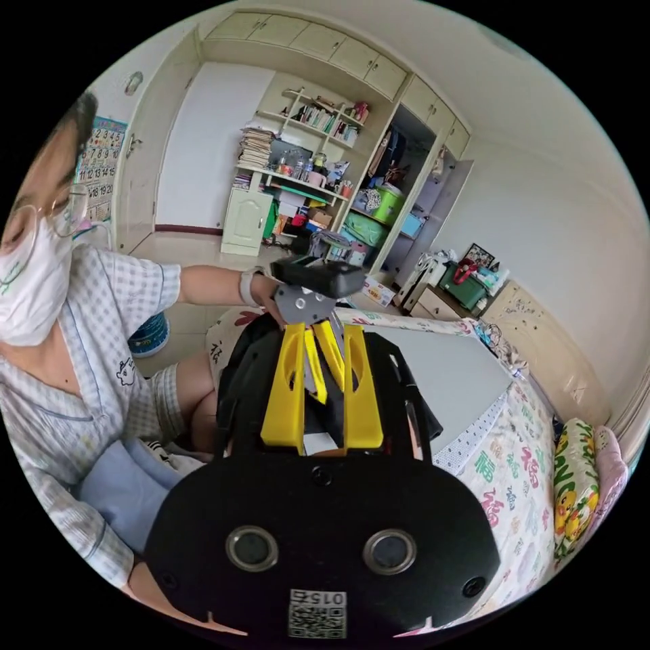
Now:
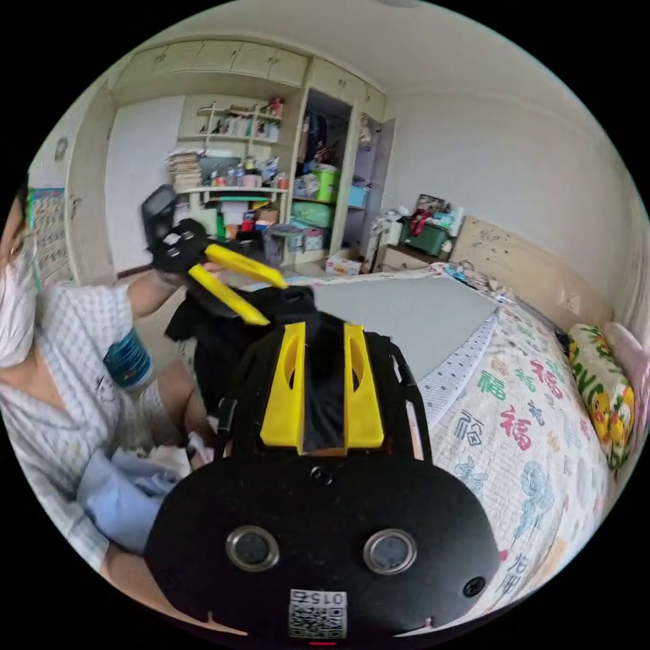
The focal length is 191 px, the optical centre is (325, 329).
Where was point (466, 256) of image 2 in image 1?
[497, 320]
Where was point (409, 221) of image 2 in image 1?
[455, 267]
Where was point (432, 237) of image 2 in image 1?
[472, 291]
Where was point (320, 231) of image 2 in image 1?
[365, 248]
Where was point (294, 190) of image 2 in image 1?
[354, 201]
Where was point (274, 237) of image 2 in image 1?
[321, 242]
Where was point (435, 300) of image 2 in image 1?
[461, 364]
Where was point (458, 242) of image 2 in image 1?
[494, 303]
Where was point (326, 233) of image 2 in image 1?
[370, 252]
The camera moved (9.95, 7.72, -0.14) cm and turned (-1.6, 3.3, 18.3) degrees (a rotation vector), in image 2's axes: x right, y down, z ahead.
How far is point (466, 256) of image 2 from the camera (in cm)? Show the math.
Same point in image 1: (497, 320)
Lens distortion: too large to triangulate
Depth ≈ 168.9 cm
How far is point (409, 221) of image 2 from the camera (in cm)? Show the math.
Same point in image 1: (455, 267)
Lens distortion: too large to triangulate
Depth ≈ 183.8 cm
